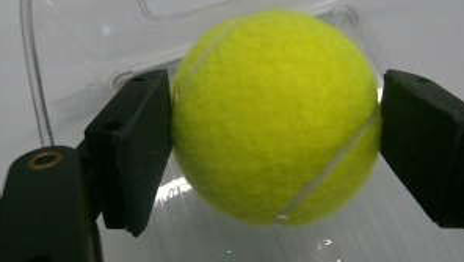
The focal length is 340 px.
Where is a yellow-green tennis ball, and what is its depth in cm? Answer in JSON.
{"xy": [278, 118], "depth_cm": 8.5}
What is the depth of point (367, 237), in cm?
16.3
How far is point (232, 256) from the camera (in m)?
0.157
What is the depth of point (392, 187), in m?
0.172
